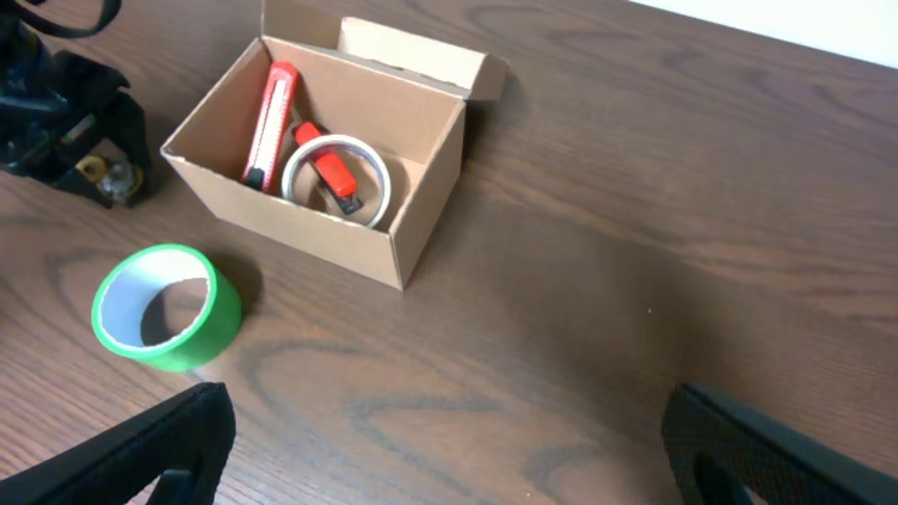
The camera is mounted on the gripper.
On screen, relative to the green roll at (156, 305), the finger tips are lower.
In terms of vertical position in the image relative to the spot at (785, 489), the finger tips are further up.
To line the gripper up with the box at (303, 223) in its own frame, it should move 10.7 cm to the left and 5.2 cm down.
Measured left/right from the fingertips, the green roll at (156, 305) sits 24.7 cm to the left.
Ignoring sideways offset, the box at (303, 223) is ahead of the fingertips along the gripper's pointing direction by 24.5 cm.
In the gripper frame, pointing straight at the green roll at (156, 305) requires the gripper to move down.
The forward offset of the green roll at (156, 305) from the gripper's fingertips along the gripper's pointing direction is 25.6 cm.
